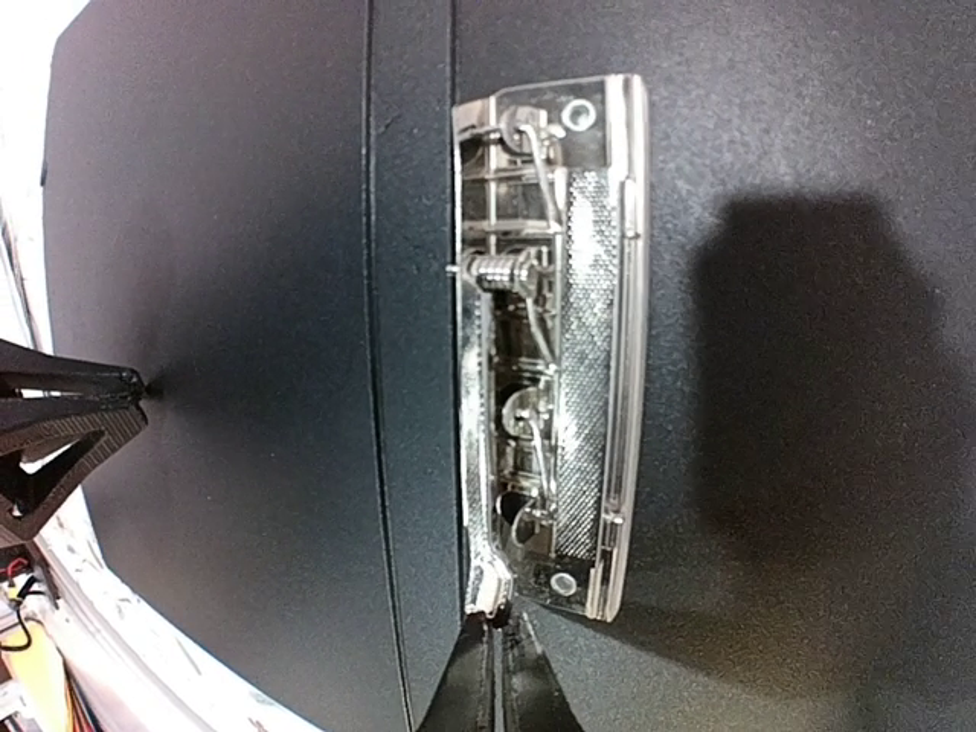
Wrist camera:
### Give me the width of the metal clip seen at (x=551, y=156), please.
about 3.2 cm

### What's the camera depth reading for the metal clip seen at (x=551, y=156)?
about 7.8 cm

